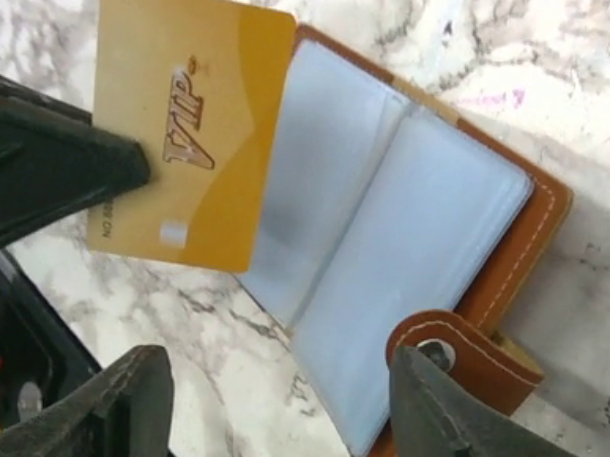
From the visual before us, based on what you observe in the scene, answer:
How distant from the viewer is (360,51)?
0.867 feet

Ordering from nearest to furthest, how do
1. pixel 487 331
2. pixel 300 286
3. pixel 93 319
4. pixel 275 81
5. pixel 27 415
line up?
pixel 487 331 → pixel 275 81 → pixel 300 286 → pixel 93 319 → pixel 27 415

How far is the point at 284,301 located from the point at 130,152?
86mm

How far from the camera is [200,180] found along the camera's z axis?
0.210 metres

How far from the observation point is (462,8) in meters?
0.233

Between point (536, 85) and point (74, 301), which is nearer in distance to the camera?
point (536, 85)

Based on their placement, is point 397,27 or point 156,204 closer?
point 156,204

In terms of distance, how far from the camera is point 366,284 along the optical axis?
8.42 inches

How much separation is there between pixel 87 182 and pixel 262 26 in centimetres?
6.8

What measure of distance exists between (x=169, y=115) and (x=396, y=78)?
85 mm

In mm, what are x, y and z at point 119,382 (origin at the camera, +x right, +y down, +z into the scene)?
(-32, 27, 116)

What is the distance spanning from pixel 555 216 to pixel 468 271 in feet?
0.084

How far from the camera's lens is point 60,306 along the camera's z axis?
1.355 feet

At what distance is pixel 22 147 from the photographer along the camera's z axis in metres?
0.197

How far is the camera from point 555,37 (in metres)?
0.207

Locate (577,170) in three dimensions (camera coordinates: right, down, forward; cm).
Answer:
(7.7, -1.6, 19.5)

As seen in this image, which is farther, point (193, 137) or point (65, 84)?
point (65, 84)

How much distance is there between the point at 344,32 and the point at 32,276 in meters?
0.285

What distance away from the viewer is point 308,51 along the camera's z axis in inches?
10.36

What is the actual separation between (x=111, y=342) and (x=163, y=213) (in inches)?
6.91

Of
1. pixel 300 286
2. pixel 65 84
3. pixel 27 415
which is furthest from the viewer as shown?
pixel 65 84

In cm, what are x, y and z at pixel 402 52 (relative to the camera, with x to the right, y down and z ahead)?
(3.5, -6.2, 24.9)

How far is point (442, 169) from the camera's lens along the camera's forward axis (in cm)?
19.7
